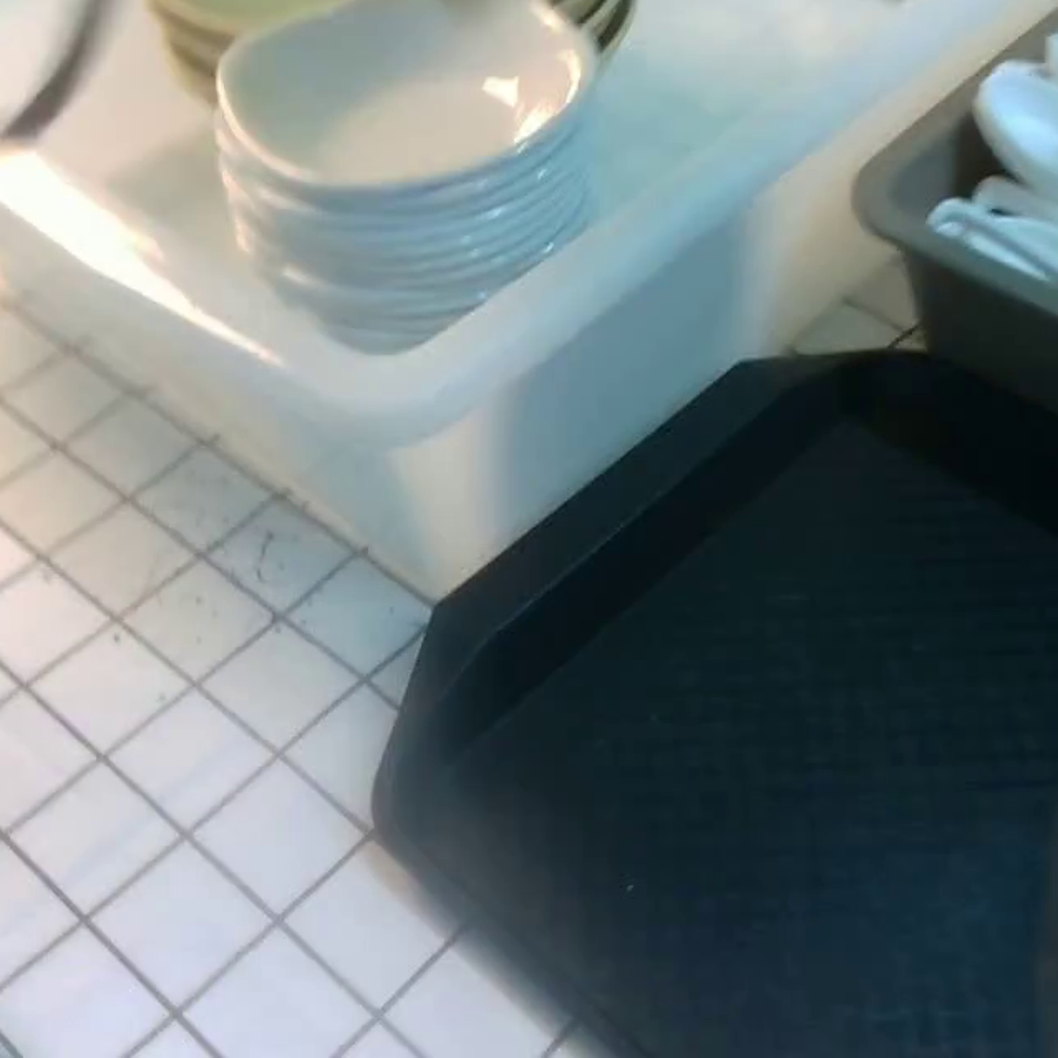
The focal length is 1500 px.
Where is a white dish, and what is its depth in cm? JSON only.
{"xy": [385, 98], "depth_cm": 55.2}
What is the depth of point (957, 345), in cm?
61.6
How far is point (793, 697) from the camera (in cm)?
53.6
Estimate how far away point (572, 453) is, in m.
0.54
